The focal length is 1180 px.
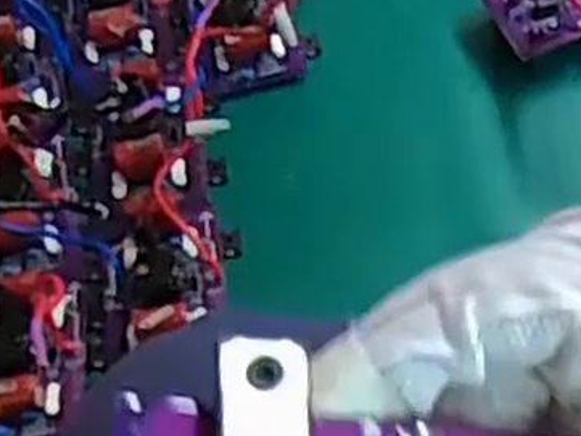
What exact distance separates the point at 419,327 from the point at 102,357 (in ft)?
1.499

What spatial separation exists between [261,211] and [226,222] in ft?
0.069

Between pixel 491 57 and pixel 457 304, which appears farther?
pixel 491 57

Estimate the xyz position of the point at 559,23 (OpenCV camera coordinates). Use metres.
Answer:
(0.159, -0.115, 0.685)

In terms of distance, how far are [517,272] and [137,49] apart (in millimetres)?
561

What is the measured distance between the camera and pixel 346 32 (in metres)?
0.729

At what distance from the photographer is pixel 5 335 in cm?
64.4

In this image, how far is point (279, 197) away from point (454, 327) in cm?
48.2

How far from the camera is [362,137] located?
70.3 cm

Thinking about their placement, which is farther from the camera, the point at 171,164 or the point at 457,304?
the point at 171,164

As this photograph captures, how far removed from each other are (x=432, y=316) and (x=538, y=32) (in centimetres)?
51.1

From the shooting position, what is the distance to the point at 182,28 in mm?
754

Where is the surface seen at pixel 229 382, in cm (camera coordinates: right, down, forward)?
(-1.0, 2.6, 19.4)

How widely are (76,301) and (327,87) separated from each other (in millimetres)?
194

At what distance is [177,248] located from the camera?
2.142ft

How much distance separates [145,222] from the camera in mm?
643

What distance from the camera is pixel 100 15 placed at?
732mm

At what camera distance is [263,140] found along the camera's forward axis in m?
0.696

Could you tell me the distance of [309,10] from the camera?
0.732 m

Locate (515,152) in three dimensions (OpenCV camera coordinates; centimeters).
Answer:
(13.6, -3.9, 70.5)
